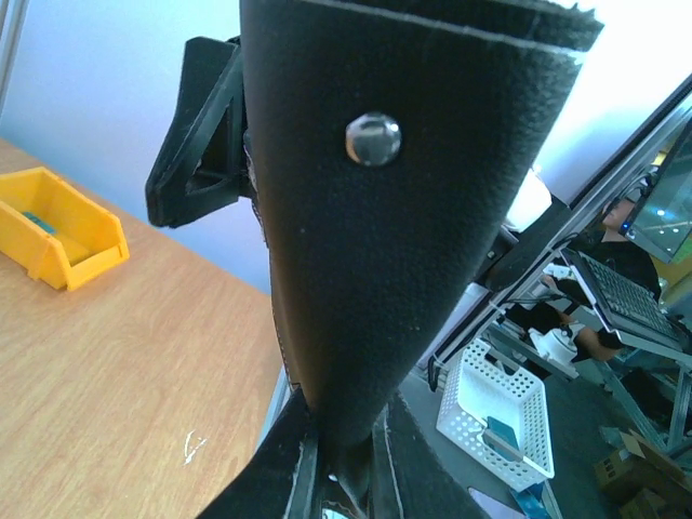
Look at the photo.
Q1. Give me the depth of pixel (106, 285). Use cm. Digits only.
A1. 63.4

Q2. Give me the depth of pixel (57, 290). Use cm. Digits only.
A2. 57.8

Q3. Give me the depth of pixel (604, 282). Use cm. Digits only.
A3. 74.4

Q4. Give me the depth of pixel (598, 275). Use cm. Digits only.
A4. 74.5

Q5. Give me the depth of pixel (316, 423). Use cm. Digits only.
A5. 7.3

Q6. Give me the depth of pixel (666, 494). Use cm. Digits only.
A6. 238.0

